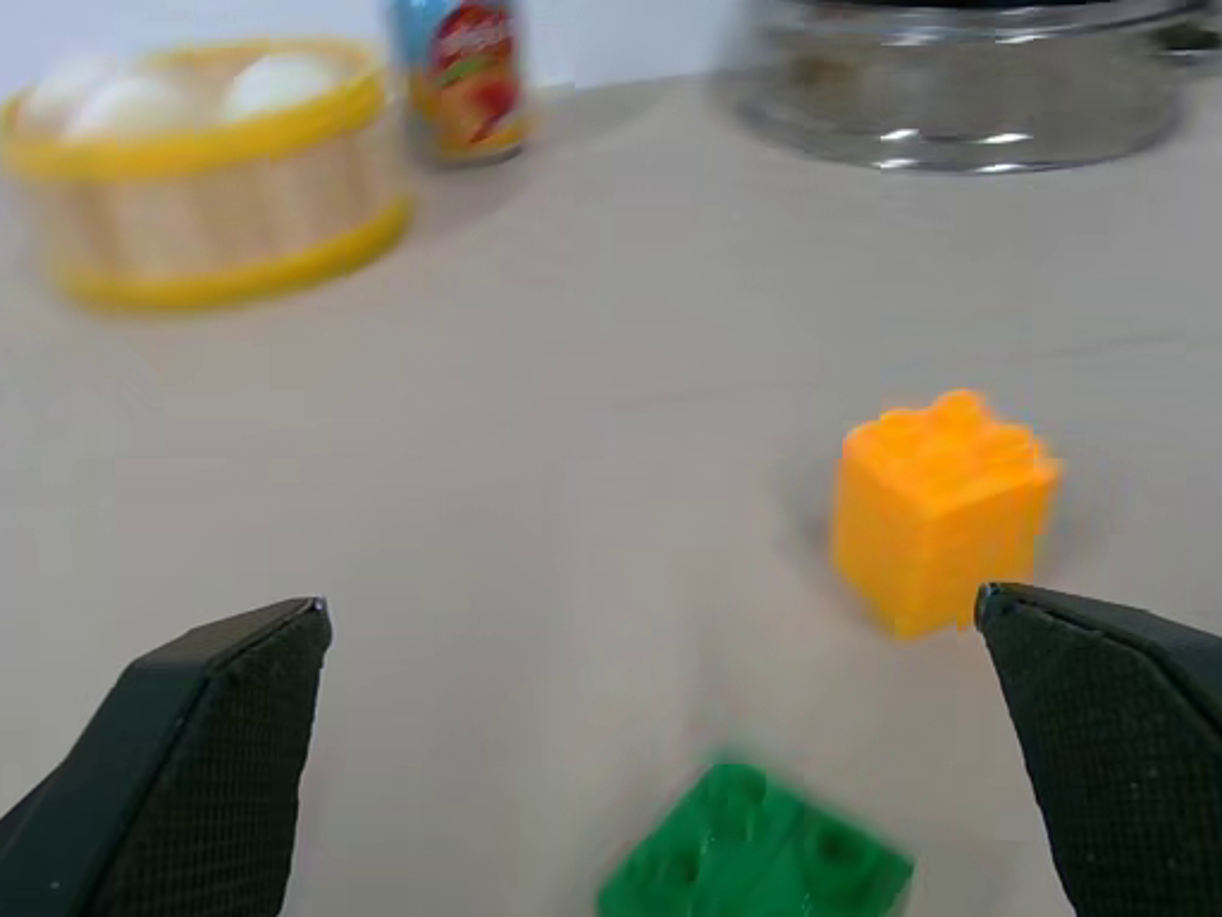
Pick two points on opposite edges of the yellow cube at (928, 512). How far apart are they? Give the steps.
True span ≈ 4.8 cm
Opposite edges: (846, 576), (1032, 434)
Span in pixels = √((1032 − 846)² + (576 − 434)²) = 234 px
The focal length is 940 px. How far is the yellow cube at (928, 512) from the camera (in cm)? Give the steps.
Depth = focal length × true span ÷ span in pixels = 940 × 4.8 ÷ 234 = 19.3 cm
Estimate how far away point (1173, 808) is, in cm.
7.0
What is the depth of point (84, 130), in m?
0.36
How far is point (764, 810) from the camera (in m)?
0.13
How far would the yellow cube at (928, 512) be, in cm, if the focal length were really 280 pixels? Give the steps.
Depth = focal length × true span ÷ span in pixels = 280 × 4.8 ÷ 234 = 5.7 cm
